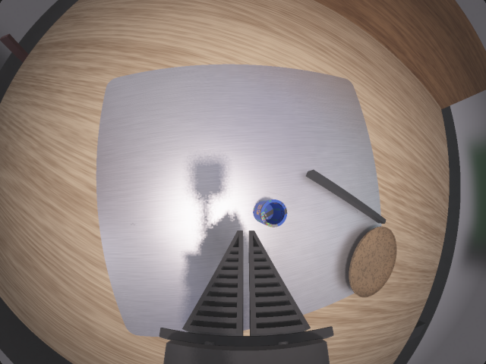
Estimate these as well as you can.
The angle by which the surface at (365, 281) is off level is 0 deg.
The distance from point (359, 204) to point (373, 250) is 10 cm.
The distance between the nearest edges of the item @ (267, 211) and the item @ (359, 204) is 6 cm.
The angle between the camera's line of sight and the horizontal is 78 deg.
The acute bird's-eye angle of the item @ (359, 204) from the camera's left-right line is 27 deg.
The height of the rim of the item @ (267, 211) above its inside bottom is 4 cm.
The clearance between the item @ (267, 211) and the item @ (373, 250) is 15 cm.
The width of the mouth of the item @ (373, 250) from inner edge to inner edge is 13 cm.
